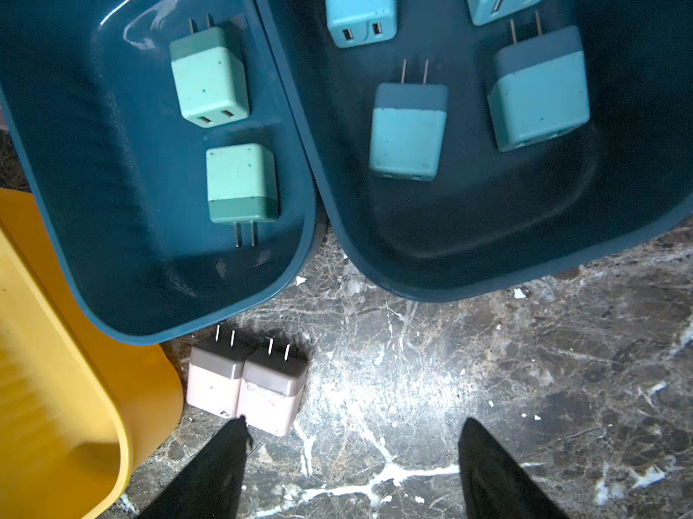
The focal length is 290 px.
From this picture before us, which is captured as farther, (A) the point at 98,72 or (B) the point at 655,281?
(A) the point at 98,72

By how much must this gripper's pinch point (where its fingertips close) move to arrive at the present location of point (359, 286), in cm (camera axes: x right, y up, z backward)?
(0.8, 3.3, -11.5)

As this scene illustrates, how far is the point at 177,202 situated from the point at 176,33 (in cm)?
11.6

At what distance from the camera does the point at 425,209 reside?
0.627 feet

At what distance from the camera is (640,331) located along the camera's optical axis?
0.176 m

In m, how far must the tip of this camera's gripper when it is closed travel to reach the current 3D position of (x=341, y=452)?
0.155

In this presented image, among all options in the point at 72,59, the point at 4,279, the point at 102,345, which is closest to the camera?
the point at 102,345

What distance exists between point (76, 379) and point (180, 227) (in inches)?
6.91

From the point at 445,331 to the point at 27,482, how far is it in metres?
0.350

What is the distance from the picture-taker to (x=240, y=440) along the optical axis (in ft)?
0.292

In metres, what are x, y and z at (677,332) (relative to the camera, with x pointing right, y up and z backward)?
(0.199, -0.041, -0.172)

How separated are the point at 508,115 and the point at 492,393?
6.39 inches

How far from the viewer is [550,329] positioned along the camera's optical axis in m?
0.186

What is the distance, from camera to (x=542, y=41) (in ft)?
0.487

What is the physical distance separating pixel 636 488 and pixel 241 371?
0.269m

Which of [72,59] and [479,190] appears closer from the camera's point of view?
[479,190]

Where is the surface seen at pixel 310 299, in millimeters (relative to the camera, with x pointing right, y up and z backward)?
(-27, -28, -218)

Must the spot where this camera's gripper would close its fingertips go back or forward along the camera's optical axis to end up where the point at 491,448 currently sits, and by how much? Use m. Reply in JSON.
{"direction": "back", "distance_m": 0.021}

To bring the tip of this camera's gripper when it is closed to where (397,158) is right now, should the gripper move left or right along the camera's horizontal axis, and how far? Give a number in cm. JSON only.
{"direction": "right", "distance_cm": 2.8}

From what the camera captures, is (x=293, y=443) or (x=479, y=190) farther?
(x=293, y=443)

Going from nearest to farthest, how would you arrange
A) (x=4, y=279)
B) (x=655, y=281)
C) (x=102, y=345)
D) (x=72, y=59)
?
(x=655, y=281) → (x=102, y=345) → (x=72, y=59) → (x=4, y=279)

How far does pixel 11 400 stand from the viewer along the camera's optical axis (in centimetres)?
25.7

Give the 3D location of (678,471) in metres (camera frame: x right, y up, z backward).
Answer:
(0.207, -0.124, -0.177)

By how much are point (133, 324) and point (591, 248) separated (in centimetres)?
24.7

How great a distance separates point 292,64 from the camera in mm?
139

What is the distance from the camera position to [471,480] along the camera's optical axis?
7.9 cm

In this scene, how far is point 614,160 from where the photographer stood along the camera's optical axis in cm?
15.8
